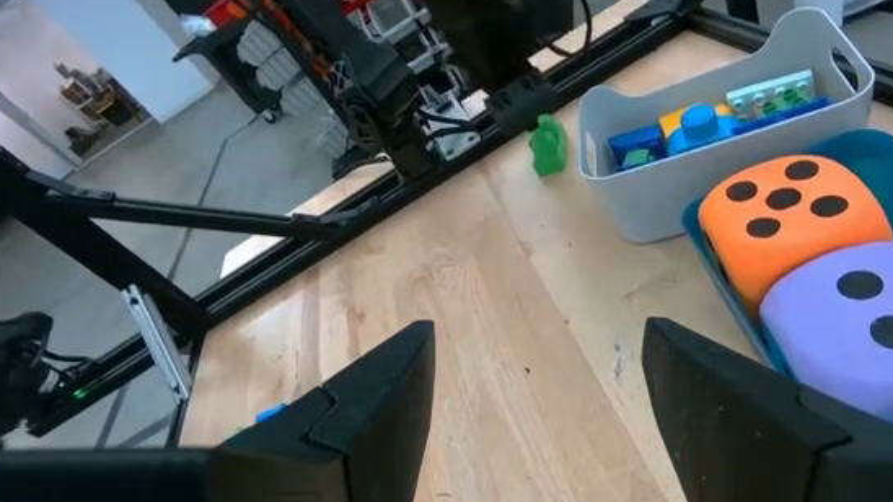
Question: does the tool need to go right to center on the orange die seen at (794, 211)
Yes or no?
Answer: yes

Question: how far is the hand from the purple die seen at (884, 320) at the finger tips
Answer: 19.5 cm

Question: Along the gripper's pointing direction, would the orange die seen at (794, 211) lie beyond a 9.9 cm advance? Yes or no?
Answer: yes

